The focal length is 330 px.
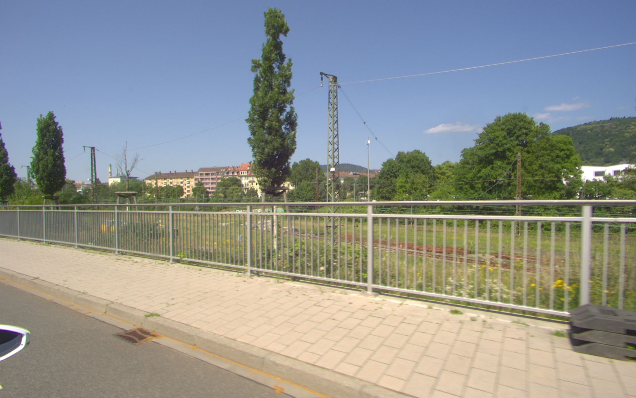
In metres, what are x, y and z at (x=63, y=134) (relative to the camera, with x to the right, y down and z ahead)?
(-12.38, -3.27, 15.80)

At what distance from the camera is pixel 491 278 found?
31608 mm

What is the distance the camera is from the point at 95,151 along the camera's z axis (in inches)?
2026

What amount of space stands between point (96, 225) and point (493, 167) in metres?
79.2

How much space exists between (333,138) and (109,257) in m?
16.1

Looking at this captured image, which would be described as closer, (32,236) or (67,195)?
(32,236)

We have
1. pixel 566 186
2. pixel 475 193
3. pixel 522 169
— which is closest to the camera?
pixel 566 186

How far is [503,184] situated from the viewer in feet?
242

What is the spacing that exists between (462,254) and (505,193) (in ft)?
116

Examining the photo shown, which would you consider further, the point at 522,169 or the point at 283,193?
the point at 522,169

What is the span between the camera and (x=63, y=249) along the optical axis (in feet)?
32.1

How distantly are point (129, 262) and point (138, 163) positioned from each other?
5.61m

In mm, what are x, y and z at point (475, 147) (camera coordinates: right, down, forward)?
(36820, -12958, 76369)

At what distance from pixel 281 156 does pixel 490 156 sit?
75.3m

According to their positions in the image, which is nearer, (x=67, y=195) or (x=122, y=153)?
(x=122, y=153)

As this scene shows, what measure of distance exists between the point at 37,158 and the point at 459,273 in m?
33.7

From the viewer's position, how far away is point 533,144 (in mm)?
68432

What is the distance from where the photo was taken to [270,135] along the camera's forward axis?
7842 millimetres

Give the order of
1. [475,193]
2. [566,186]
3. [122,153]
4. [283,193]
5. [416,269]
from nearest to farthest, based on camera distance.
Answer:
[283,193] → [122,153] → [416,269] → [566,186] → [475,193]

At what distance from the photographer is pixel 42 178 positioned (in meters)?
15.3

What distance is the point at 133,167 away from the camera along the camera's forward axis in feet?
39.5

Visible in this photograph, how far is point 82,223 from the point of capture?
9.91 metres

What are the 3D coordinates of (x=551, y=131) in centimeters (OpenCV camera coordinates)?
(4890, -1485, 6830)
